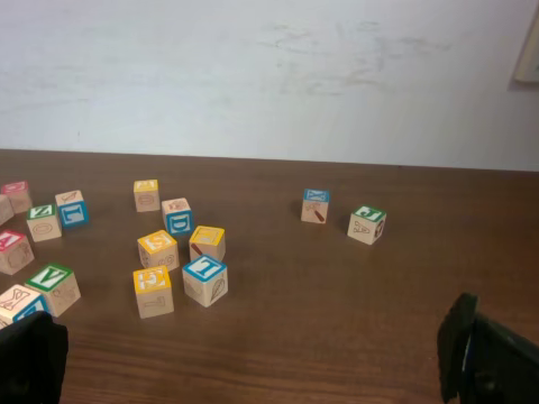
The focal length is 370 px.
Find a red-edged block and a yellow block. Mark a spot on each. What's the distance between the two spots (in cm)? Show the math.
Red-edged block: at (8, 251), depth ≈ 36.3 cm
Yellow block: at (151, 278), depth ≈ 32.3 cm
Offset in the image plane ≈ 15.4 cm
Depth offset = 36.3 - 32.3 = 4.0 cm
Distance = √(offset in the image plane² + depth offset²) = √(15.4² + 4.0²) = 15.9 cm
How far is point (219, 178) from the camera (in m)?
0.566
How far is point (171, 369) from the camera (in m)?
0.278
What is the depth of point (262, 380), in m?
0.270
